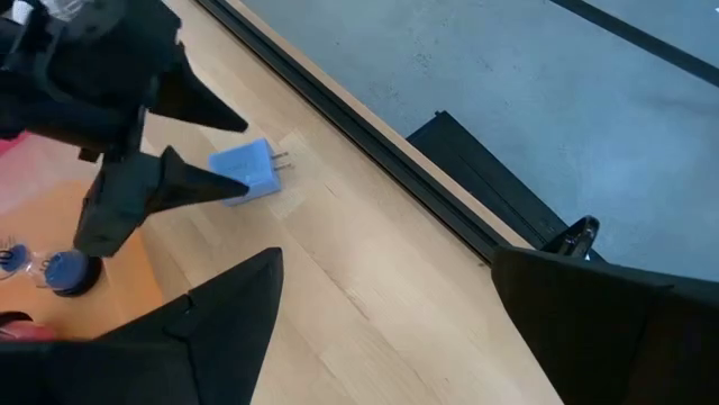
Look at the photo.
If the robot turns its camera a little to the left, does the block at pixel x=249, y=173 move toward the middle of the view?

yes

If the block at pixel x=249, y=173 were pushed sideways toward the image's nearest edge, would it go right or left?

left

